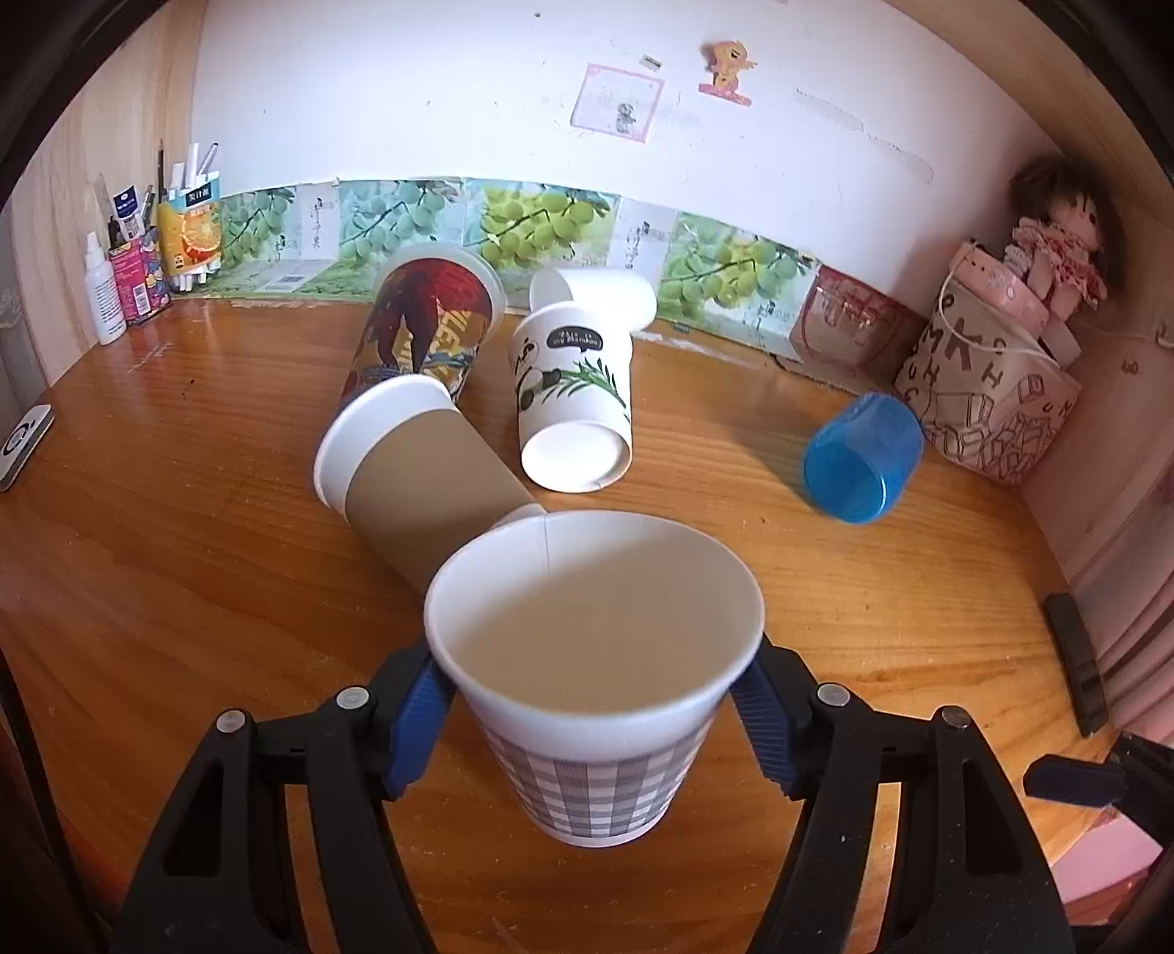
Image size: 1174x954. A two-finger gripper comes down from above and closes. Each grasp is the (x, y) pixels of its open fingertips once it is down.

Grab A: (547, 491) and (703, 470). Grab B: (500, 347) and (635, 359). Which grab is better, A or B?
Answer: B

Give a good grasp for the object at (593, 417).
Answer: [[495, 386], [643, 400]]

